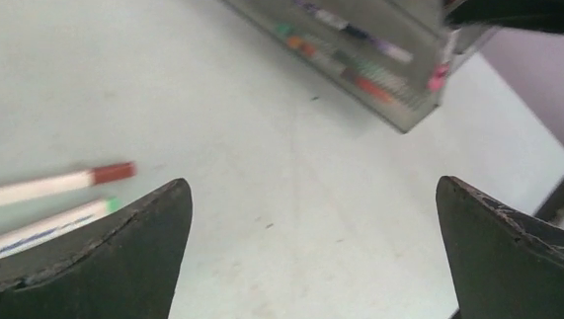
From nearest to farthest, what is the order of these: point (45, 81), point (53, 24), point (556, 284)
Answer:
1. point (556, 284)
2. point (45, 81)
3. point (53, 24)

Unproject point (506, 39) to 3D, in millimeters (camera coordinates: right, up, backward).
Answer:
(378, 203, -674)

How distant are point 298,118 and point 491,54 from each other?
46.0 centimetres

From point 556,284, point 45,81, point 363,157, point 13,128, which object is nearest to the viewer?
point 556,284

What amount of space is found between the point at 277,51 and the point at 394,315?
295mm

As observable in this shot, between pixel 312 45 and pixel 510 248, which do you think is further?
pixel 312 45

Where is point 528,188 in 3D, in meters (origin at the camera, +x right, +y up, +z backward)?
(0.322, -0.038, -0.528)

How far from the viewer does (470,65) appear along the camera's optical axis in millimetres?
629

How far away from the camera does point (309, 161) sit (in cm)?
40.9

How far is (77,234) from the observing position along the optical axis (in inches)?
3.90

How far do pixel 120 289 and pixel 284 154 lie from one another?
0.307 meters

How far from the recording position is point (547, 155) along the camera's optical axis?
58.7cm

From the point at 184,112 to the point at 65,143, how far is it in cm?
9.7

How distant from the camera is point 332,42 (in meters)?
0.394

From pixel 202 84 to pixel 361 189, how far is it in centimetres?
18.3

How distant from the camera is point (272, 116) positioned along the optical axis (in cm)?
42.1

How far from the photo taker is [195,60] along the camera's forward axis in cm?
41.9

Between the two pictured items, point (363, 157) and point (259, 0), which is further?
point (363, 157)

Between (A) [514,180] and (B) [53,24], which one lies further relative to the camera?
(A) [514,180]

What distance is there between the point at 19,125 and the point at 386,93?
0.302 meters

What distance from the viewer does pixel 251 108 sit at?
1.361 feet

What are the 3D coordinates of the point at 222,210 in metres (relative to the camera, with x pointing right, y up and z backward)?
(-0.047, -0.041, -0.349)

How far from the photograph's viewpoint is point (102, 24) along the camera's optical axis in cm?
39.7
